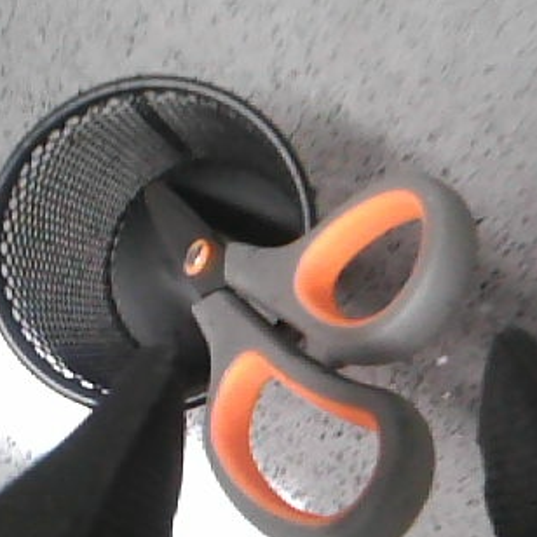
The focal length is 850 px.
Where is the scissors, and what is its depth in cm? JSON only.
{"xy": [250, 288], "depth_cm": 19.4}
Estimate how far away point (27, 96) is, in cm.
33.7
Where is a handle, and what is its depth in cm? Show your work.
Location: (250, 358)
Opposite edges: (242, 513), (330, 370)
Apparent span = √((330 − 242)² + (513 − 370)²) = 168 px
Actual span ≈ 3.3 cm
Distance = focal length × actual span / apparent span = 850 × 3.3 / 168 = 16.7 cm
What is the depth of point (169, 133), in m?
0.27
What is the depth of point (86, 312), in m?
0.28
